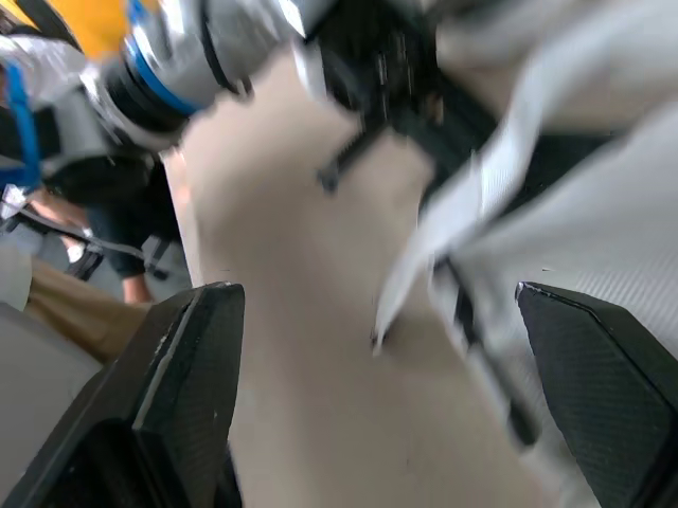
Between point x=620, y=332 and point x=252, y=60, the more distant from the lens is point x=252, y=60.
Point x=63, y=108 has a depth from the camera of 28 cm.
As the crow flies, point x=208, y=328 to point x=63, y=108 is 29 cm.
